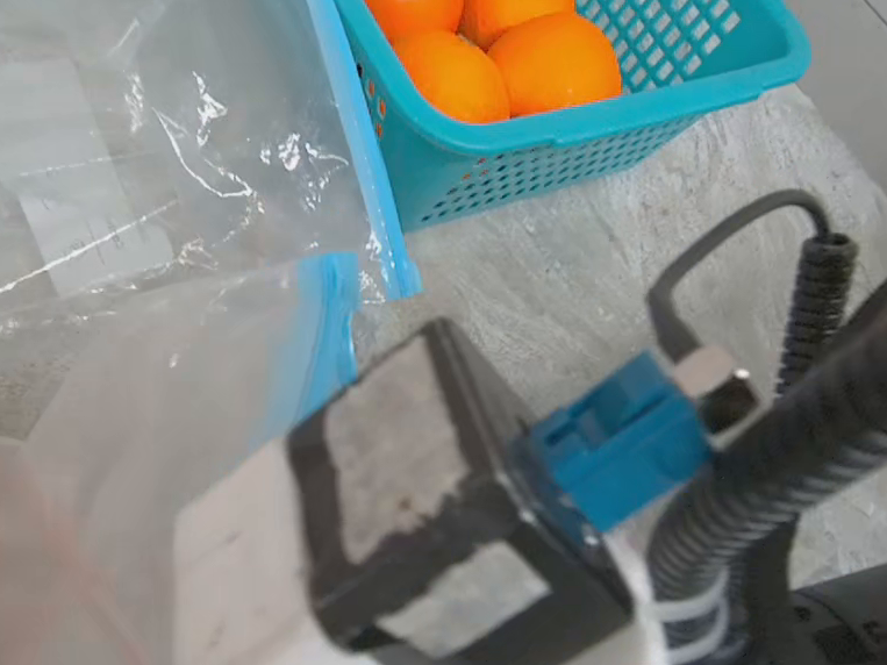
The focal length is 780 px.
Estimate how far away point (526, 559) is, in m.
0.08
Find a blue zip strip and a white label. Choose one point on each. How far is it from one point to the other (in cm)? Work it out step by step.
Blue zip strip: pixel (356, 98), depth ≈ 30.0 cm
White label: pixel (30, 107), depth ≈ 36.2 cm
Difference across the image ≈ 15.5 cm
Depth difference = 36.2 − 30.0 = 6.2 cm
Total distance = √(difference across the image² + depth difference²) = √(15.5² + 6.2²) = 16.7 cm
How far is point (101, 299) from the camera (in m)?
0.33
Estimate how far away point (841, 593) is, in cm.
15.1
